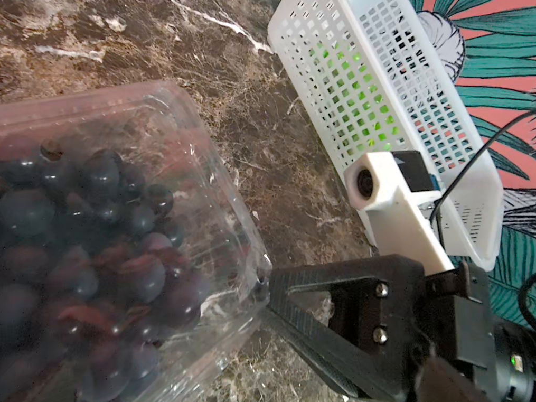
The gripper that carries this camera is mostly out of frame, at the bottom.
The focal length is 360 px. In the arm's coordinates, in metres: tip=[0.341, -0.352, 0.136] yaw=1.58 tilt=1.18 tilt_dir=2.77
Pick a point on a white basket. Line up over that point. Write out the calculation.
White basket: at (348, 39)
Where the gripper would land: (77, 395)
Error right in the picture ≈ 0.141 m
Error up in the picture ≈ 0.262 m
Picture right, in the arm's axes = (cos(yaw), sin(yaw)) = (cos(1.58), sin(1.58)) = (-0.009, 1.000)
Picture up, in the arm's axes = (-sin(yaw), cos(yaw)) = (-1.000, -0.009)
Move = error right × picture right + error up × picture up = 0.141 × (-0.009, 1.000) + 0.262 × (-1.000, -0.009) = (-0.263, 0.139) m
Target = tip + move = (0.341, -0.352) + (-0.263, 0.139) = (0.078, -0.213) m
Length of the move = √((-0.263)² + 0.139²) = 0.297 m
Lined up before moving (within 0.02 m)? 0.297 ≥ 0.02, so no
